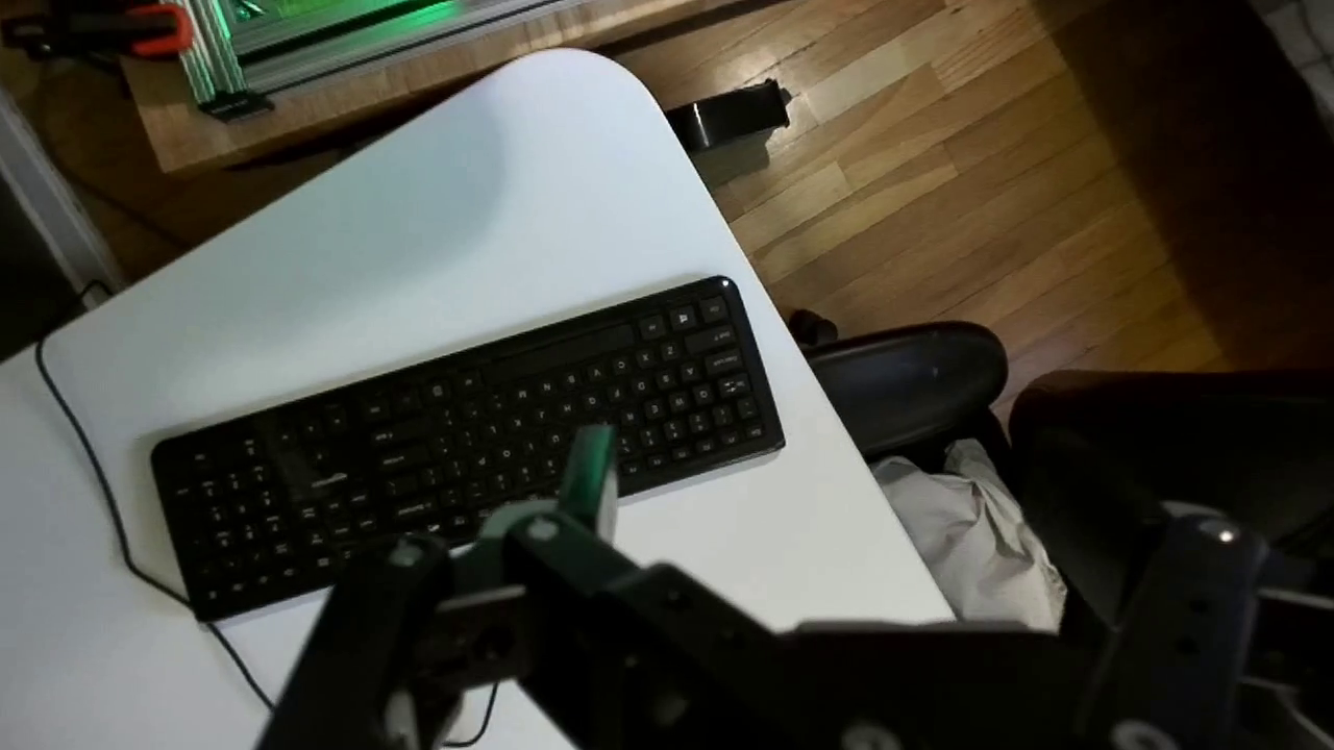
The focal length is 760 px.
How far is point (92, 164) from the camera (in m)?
1.323
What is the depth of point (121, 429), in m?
0.574
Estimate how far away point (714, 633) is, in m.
0.086
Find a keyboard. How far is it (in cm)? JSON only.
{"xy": [460, 449], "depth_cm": 56.4}
